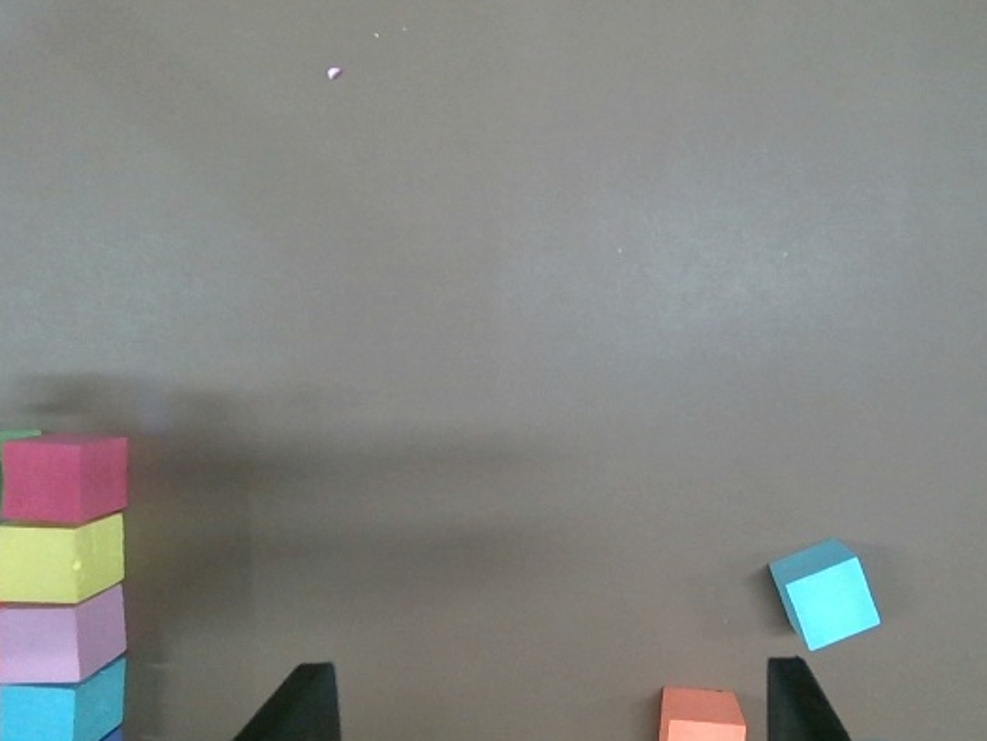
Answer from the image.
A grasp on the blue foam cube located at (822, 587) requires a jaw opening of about 6.7 cm.
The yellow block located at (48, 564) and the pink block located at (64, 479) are 6.8 cm apart.
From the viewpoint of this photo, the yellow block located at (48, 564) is 55.5 cm away.
